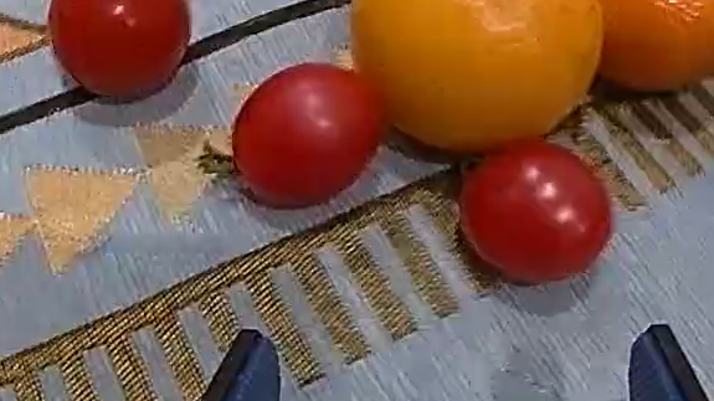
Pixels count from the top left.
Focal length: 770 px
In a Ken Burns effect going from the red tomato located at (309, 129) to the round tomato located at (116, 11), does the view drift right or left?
left
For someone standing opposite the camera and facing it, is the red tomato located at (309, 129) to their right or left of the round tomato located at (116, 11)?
left
